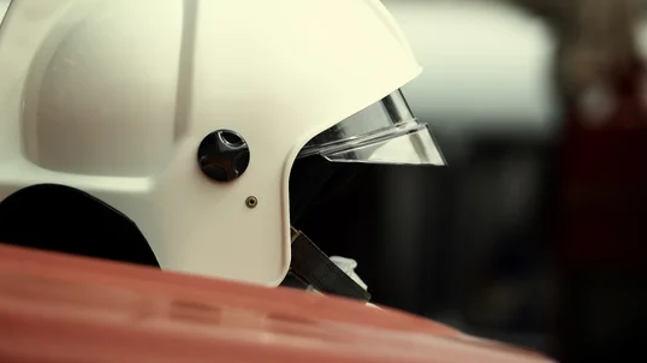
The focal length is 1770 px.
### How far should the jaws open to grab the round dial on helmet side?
About 1.4 inches

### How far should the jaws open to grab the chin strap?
About 1.1 inches

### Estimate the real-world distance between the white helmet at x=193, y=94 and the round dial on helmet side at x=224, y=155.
About 1.8 inches

